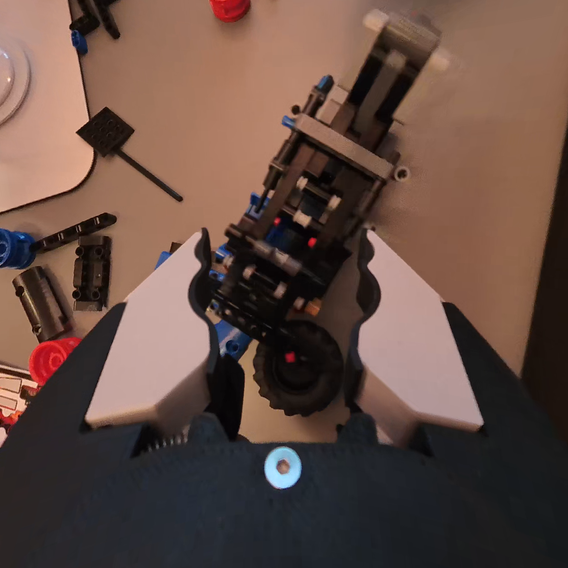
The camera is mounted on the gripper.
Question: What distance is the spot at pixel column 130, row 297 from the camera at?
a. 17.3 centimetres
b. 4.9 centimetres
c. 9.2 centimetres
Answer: c. 9.2 centimetres

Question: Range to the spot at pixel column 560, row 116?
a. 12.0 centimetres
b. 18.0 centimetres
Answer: b. 18.0 centimetres

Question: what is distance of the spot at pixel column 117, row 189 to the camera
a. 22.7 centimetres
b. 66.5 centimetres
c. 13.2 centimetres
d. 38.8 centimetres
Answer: a. 22.7 centimetres

